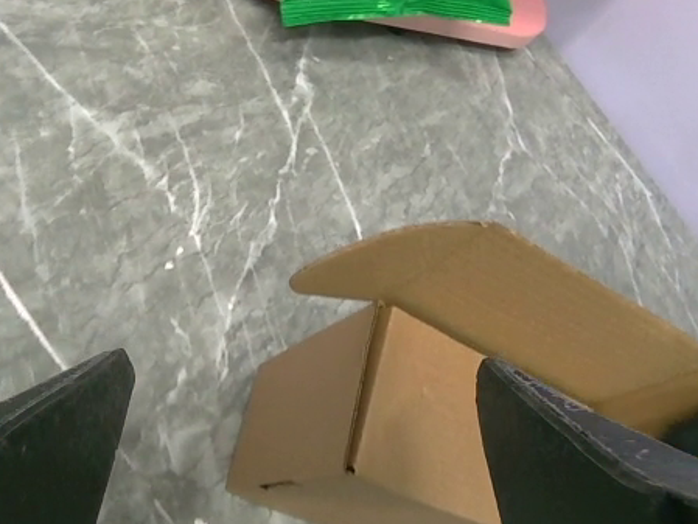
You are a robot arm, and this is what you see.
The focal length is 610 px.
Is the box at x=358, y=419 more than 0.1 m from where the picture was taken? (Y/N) Y
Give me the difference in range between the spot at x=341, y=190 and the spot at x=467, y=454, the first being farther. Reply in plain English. The gap is 0.18 m.
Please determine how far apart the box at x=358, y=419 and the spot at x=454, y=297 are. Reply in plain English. Just about 0.05 m.
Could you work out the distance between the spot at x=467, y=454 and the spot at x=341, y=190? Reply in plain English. About 0.21 m, straight-line.
